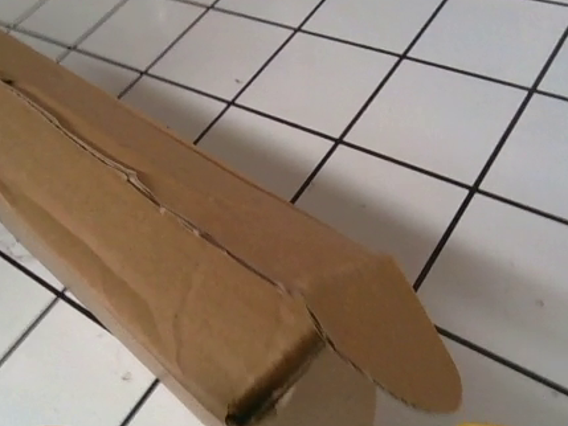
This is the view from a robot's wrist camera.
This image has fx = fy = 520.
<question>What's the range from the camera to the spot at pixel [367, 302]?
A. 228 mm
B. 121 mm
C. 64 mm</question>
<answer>B.</answer>
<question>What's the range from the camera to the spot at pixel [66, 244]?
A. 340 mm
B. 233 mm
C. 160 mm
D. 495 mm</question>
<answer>C.</answer>
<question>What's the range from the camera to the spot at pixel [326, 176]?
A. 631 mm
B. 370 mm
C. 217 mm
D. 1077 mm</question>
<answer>B.</answer>
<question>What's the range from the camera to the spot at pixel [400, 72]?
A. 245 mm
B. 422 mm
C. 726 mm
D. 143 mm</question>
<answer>B.</answer>
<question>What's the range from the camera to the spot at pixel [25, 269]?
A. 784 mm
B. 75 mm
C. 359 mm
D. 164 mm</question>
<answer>C.</answer>
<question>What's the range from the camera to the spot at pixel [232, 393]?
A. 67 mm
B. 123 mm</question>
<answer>B.</answer>
